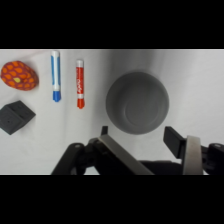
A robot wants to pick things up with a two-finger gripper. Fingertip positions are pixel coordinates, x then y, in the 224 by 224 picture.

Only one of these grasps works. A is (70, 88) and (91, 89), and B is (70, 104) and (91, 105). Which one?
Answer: A

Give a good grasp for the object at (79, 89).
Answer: [[73, 85], [88, 86]]

